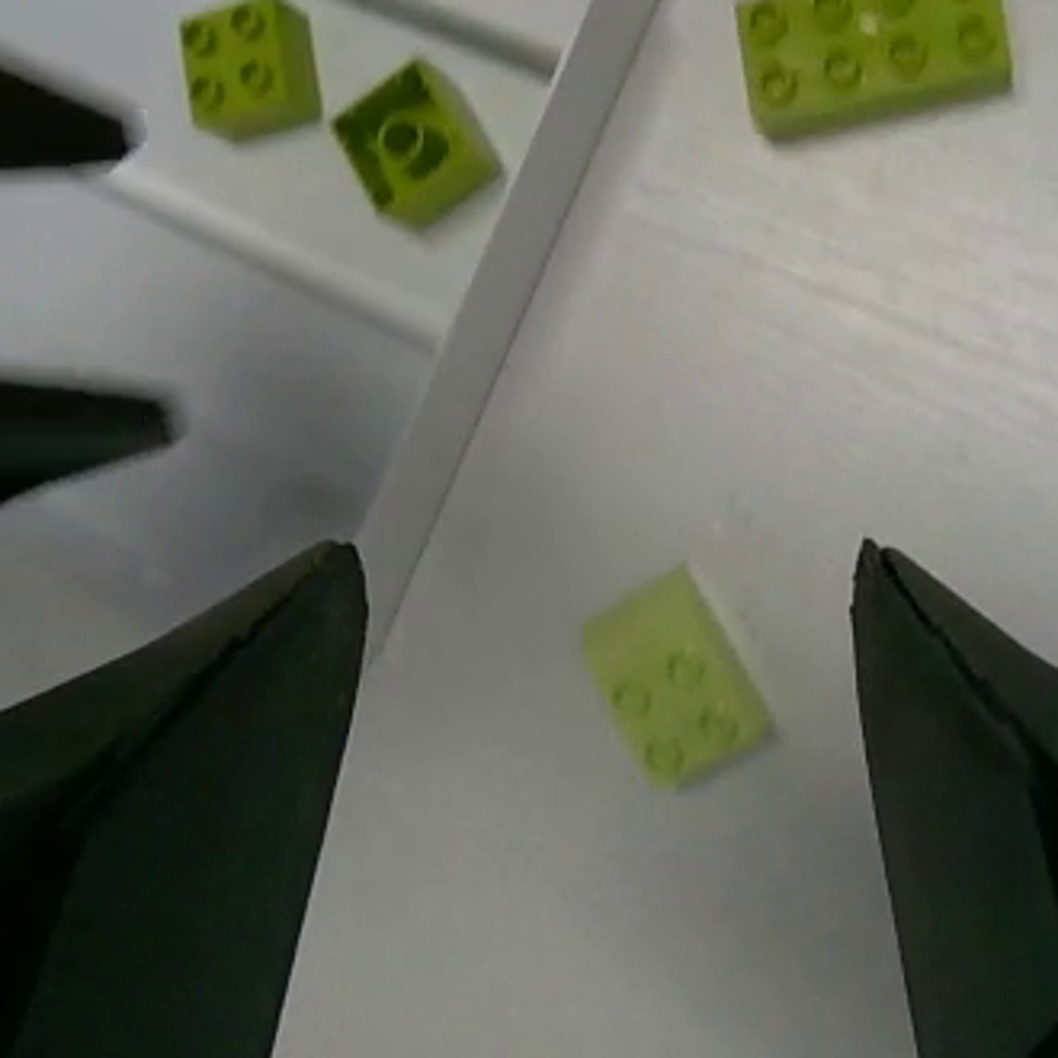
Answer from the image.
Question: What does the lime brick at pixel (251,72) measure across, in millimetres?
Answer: 35mm

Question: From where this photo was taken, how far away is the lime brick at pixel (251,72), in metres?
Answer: 0.350m

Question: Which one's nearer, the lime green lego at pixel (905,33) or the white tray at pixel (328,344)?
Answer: The lime green lego

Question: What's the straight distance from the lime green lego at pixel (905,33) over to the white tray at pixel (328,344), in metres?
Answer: 0.180m

